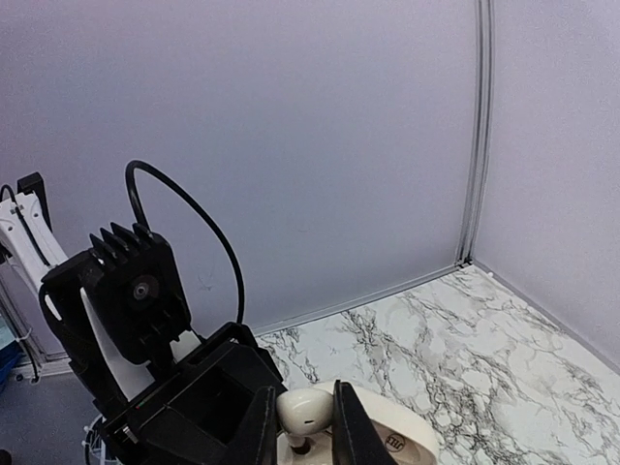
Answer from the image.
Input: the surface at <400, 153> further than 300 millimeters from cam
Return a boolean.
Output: True
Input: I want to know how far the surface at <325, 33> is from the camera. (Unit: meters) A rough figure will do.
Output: About 0.49 meters.
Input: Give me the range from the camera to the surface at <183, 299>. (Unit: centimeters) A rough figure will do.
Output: Maybe 13 centimeters.
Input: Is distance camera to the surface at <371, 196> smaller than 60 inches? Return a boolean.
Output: True
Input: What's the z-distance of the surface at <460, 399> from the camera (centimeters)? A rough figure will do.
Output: I'd say 42 centimeters.
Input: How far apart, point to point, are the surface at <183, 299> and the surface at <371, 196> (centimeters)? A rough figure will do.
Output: My estimate is 55 centimeters.
